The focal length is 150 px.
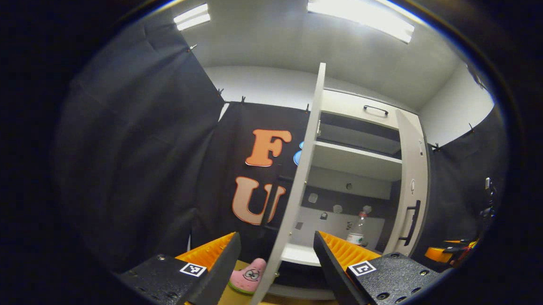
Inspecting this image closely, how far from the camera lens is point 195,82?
74.2 cm

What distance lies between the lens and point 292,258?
14.59 inches

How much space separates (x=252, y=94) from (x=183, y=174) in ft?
4.718

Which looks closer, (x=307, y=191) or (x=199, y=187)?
(x=307, y=191)

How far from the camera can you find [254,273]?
0.403m

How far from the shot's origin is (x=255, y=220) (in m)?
0.808

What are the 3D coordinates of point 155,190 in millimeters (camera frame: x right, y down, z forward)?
(-534, 182, 516)

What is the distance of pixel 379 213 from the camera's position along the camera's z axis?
0.553 m

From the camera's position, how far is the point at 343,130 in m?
0.625

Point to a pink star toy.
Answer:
[249,275]

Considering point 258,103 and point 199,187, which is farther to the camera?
point 258,103

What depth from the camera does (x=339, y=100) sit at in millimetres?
564

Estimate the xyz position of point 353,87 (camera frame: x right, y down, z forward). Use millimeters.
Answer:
(1229, -1160, 1867)

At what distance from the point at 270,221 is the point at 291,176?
33.7cm

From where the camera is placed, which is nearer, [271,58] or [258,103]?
[258,103]

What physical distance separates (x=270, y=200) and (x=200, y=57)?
3.096 metres

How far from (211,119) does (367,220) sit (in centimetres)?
121.4

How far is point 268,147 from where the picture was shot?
993 millimetres
